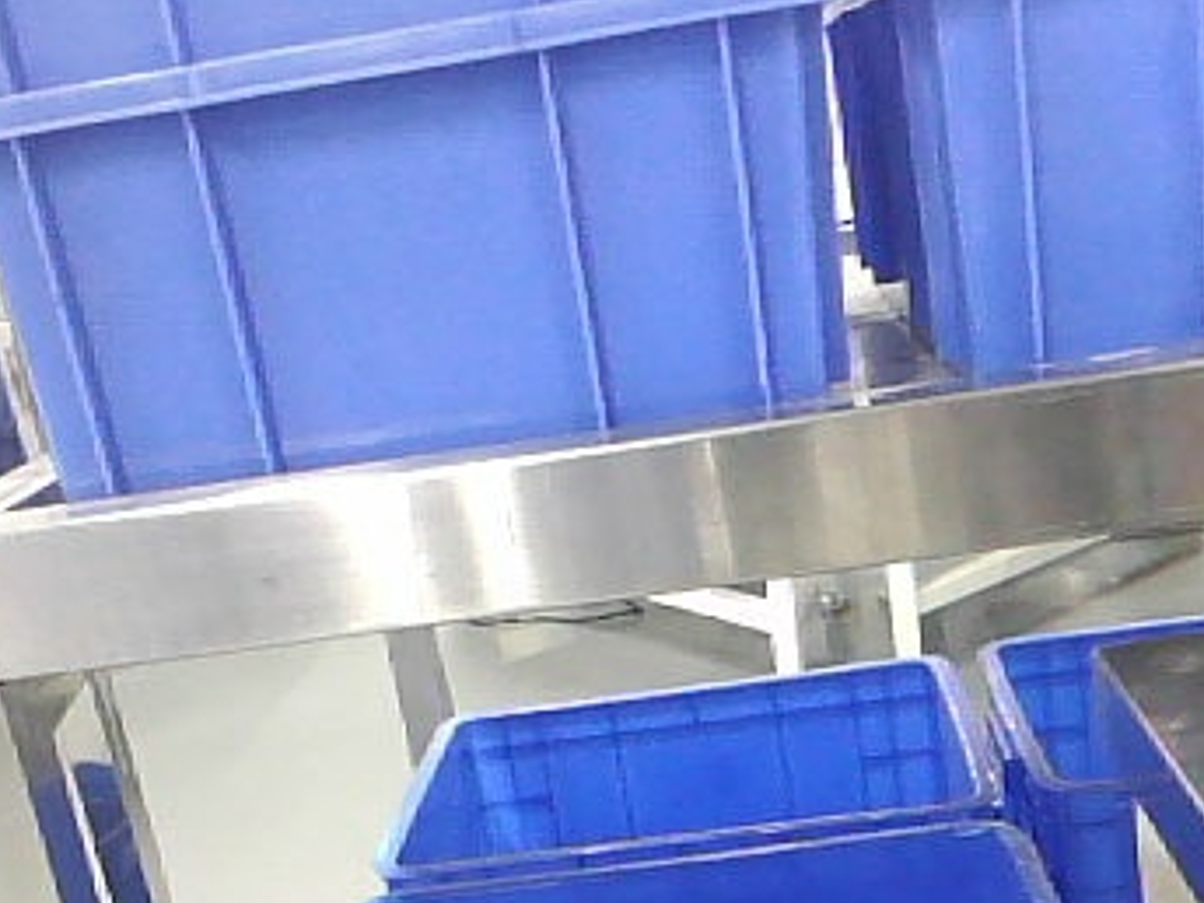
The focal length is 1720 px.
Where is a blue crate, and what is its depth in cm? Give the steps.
Pixel: (232, 309)
Edge pixels: (16, 318), (827, 180)
Apparent span = √((827 - 16)² + (318 - 180)²) = 823 px
Physical span ≈ 31.6 cm
Distance from the camera = focal length × physical span / apparent span = 1720 × 31.6 / 823 = 66.0 cm
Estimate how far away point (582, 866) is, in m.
1.121
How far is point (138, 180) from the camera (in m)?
0.651
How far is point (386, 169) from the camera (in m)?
0.645
